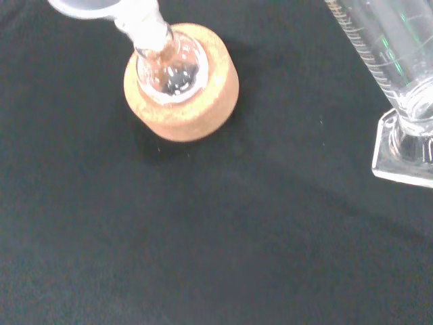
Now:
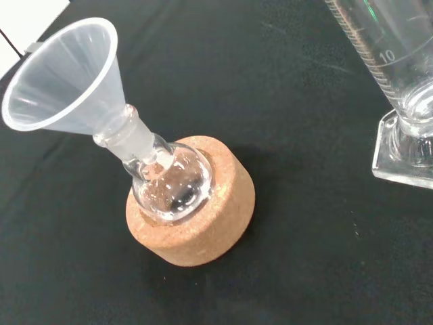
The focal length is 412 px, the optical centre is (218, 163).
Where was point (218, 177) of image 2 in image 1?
[214, 67]
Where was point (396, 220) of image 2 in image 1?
[353, 114]
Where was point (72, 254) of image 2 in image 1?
[61, 123]
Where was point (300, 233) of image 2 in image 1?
[277, 119]
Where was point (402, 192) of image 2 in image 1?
[361, 93]
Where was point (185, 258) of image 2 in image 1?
[181, 135]
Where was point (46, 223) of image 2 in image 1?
[25, 92]
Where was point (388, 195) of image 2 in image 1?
[349, 94]
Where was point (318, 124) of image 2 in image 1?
[297, 24]
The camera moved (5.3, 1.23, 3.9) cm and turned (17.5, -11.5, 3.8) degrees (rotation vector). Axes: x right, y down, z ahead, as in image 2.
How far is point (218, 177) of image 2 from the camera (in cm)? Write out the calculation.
Match in image 1: (214, 67)
Lens distortion: small
Without the rotation = (214, 67) rotated by (-17.5, 11.5, -3.8) degrees = (295, 192)
Disparity in x = 295 - 218 = 77 px
Pixels from centre = 295 - 218 = 77 px
Depth = (focal length × move right - pixels from centre × move ahead) / disparity = (412 × 5.3 - 77 × 3.9) / 77 = (2183.6 - 300.3) / 77 = 1883.3 / 77 = 24.5 cm
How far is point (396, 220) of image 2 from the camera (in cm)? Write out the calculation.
Match in image 1: (353, 114)
Lens distortion: small
Without the rotation = (353, 114) rotated by (-17.5, 11.5, -3.8) degrees = (455, 230)
Disparity in x = 455 - 396 = 59 px
Pixels from centre = 455 - 218 = 237 px
Depth = (focal length × move right - pixels from centre × move ahead) / disparity = (412 × 5.3 - 237 × 3.9) / 59 = (2183.6 - 924.3) / 59 = 1259.3 / 59 = 21.3 cm
